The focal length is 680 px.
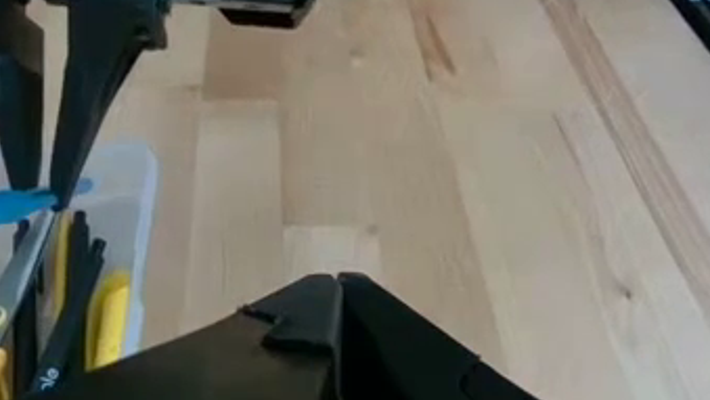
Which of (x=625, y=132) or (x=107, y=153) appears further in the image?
(x=625, y=132)

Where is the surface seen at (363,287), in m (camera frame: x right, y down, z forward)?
(0.001, 0.013, 0.100)

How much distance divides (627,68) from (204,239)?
0.291 metres

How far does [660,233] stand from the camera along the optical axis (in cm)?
36.1

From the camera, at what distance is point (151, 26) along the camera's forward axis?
9.06 inches

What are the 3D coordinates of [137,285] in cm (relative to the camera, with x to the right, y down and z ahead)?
(-9.4, 3.7, 28.1)

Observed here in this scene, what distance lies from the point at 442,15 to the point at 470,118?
0.347 feet

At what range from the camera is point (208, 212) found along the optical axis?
13.51 inches

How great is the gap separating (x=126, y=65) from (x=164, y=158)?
0.452 feet

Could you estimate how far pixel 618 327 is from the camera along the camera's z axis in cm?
32.1

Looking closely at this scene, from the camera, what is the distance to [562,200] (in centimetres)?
37.0

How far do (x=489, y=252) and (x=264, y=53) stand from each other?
0.643ft

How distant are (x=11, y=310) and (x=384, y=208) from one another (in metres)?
0.186

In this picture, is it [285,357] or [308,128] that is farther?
[308,128]

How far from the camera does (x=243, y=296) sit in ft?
1.023

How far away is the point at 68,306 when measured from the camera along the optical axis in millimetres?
284

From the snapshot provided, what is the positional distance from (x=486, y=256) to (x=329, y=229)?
77mm

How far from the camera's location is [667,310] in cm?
32.9

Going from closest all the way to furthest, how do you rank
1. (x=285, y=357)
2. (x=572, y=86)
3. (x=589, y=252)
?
1. (x=285, y=357)
2. (x=589, y=252)
3. (x=572, y=86)

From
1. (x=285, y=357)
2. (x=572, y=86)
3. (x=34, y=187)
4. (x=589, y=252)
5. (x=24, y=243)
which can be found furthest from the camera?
(x=572, y=86)

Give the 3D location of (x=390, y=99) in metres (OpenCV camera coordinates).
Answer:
(0.019, -0.060, 0.414)

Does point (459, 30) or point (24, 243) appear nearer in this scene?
point (24, 243)

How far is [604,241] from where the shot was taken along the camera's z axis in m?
0.354
